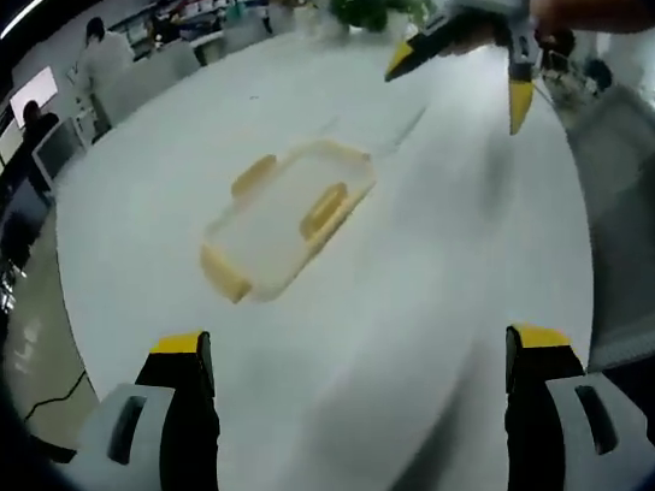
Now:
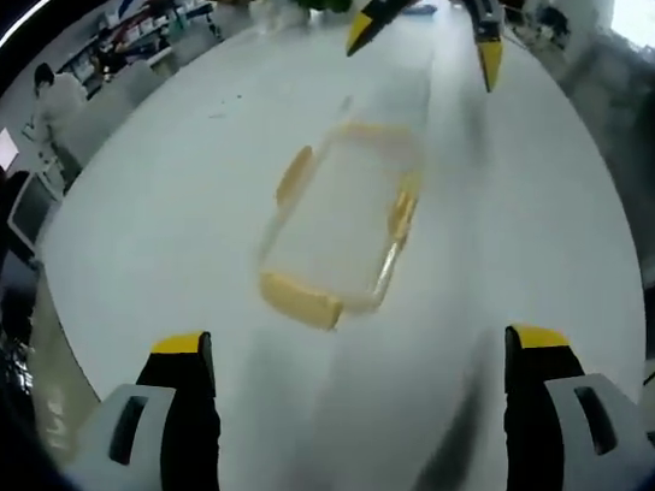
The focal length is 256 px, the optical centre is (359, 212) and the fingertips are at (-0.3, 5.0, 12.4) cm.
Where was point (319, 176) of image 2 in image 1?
[279, 181]
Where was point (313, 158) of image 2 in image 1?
[277, 165]
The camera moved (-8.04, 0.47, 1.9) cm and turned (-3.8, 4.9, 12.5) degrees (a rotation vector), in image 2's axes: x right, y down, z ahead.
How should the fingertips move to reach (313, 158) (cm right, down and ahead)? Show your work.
Match in image 1: (277, 165)
Lens distortion: small
Corrected for the turn = (277, 165) rotated by (3.8, -4.9, -12.5) degrees = (240, 168)
Shift in x = 240 - 313 = -73 px
Pixels from centre = 240 - 359 = -119 px
Depth = (focal length · move right - pixels from centre · move ahead) / shift = (256 · (-8.04) - (-119) · 1.9) / (-73) = (-2058.24 - (-226.1)) / (-73) = -1832.14 / (-73) = 25.1 cm
Right of the camera ≈ -4.6 cm
Down from the camera ≈ -5.5 cm
From the fingertips = (right, down, depth) - fingertips = (-4.6, -5.5, 25.1) - (-0.3, 5.0, 12.4) = (-4.3, -10.5, 12.7) cm
Between the fingers? no
